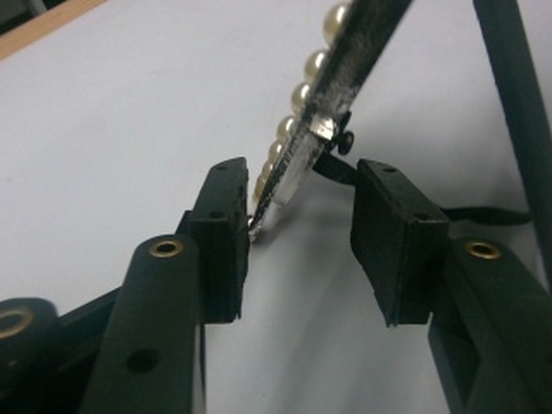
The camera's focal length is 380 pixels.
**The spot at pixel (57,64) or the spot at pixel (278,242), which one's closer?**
The spot at pixel (278,242)

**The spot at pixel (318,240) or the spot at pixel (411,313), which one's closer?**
The spot at pixel (411,313)

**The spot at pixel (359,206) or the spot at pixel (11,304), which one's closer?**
The spot at pixel (11,304)

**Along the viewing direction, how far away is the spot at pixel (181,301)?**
0.062 metres

